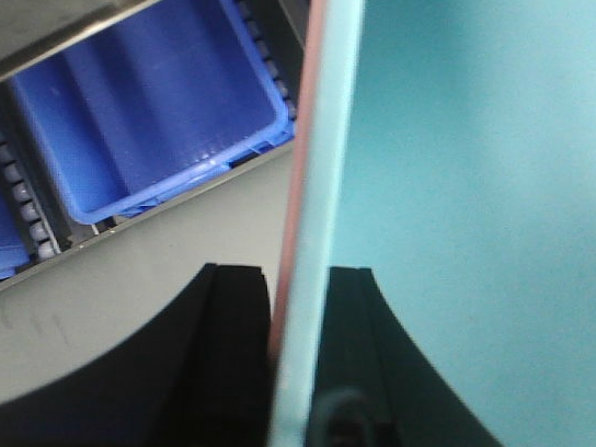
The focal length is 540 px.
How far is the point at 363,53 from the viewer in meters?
0.196

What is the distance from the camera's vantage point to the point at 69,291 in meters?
0.987

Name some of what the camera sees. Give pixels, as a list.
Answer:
- roller shelf (84, 4)

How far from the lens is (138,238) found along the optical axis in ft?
3.226

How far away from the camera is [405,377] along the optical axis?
0.270ft

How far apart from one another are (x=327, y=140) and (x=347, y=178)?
0.346ft

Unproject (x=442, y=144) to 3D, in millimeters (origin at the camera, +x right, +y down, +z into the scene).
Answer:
(52, -29, 196)

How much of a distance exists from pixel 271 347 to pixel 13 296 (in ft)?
3.460

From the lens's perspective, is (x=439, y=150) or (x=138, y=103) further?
(x=138, y=103)

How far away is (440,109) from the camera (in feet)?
0.643

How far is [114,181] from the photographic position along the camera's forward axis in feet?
2.853

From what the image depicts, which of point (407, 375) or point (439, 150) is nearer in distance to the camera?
point (407, 375)

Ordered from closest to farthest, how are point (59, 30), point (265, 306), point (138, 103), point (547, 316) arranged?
point (265, 306) → point (547, 316) → point (59, 30) → point (138, 103)

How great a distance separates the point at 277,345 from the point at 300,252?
15 mm

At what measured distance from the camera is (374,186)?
0.197 meters

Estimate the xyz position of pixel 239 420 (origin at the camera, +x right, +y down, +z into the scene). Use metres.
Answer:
(-0.008, 0.028, 0.079)

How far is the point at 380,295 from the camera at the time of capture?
4.15 inches
